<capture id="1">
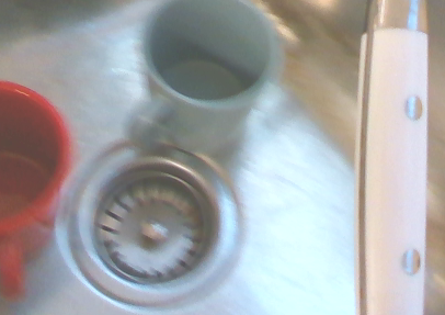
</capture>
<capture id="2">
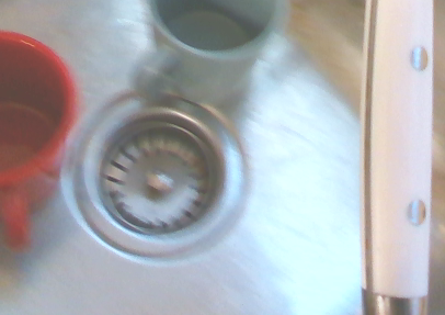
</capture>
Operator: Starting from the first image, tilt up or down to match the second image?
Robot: Down
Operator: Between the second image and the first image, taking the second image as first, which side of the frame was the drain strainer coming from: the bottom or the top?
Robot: The top
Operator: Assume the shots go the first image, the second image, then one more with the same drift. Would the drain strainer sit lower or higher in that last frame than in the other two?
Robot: Higher
